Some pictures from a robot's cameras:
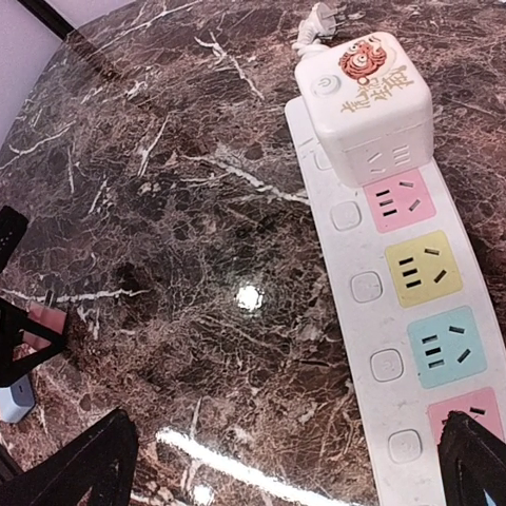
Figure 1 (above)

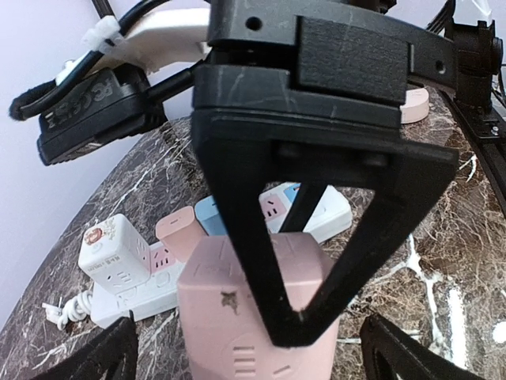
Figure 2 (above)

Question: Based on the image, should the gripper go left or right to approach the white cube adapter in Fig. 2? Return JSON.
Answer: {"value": "left"}

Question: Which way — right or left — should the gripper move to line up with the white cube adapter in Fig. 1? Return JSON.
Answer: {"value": "right"}

